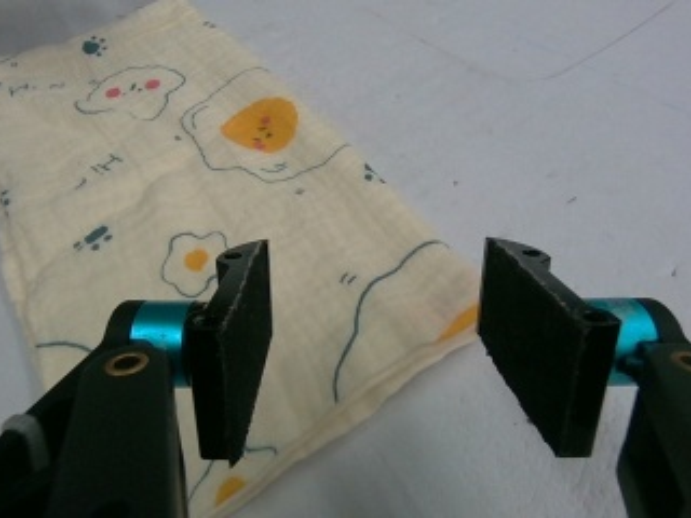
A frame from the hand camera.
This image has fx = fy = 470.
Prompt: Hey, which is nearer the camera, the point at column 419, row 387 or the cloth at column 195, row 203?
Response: point at column 419, row 387

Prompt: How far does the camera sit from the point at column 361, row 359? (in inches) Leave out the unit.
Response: 5.9

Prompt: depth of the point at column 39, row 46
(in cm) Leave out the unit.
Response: 30.3

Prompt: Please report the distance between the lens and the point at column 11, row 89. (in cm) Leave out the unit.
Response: 24.9

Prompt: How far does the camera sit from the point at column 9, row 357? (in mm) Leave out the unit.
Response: 165

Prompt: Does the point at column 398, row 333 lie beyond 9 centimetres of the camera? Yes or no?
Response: yes

